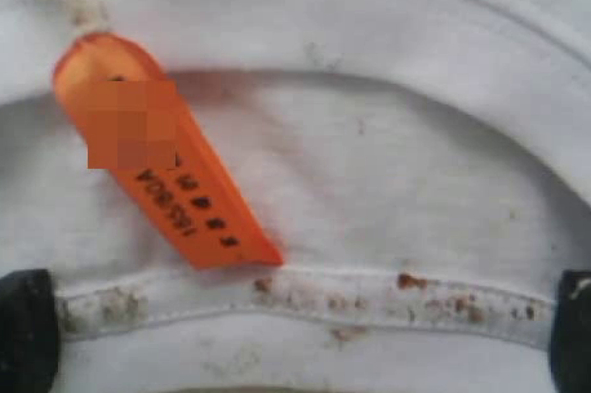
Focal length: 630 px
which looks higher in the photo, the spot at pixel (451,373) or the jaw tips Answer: The jaw tips.
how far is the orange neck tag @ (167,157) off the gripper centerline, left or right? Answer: Left by 2.3 cm.
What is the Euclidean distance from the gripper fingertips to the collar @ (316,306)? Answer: 0.4 cm.
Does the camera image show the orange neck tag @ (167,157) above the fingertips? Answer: Yes.
